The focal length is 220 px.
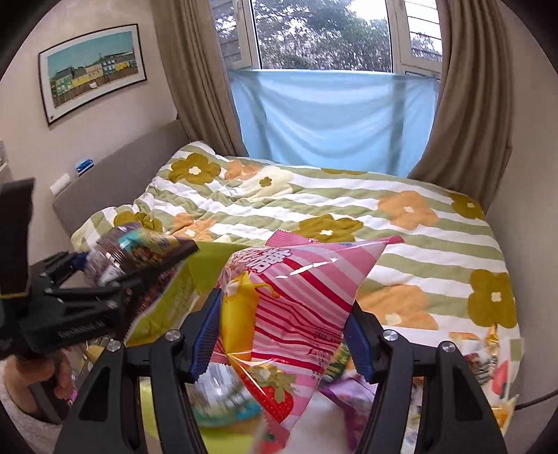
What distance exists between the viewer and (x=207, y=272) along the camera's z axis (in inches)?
15.02

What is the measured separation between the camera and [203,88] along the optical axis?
1.052 metres

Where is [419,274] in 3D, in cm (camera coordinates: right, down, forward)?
(45.5, 11.6, 58.1)

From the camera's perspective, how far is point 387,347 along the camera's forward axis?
6.8cm

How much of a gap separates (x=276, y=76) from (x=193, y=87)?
21.58 inches

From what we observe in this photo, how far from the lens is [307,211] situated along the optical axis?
0.893 meters

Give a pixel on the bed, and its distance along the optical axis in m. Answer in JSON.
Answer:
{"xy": [349, 210], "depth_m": 0.852}

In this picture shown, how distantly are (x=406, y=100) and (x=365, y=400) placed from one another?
53.91 inches

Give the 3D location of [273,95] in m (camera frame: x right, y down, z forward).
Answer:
(-0.037, -0.924, 1.164)

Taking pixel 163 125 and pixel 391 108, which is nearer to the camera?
pixel 391 108

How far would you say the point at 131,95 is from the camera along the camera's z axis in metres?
0.869

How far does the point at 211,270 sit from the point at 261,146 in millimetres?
1299

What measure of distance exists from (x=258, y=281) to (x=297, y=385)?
55 millimetres

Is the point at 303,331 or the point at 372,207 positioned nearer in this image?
the point at 303,331

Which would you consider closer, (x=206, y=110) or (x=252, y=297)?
(x=252, y=297)

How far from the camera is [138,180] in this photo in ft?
3.327

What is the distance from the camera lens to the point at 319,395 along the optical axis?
0.254 meters

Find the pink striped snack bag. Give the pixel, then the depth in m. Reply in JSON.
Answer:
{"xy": [296, 297], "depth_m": 0.093}

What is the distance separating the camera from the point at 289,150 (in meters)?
1.406
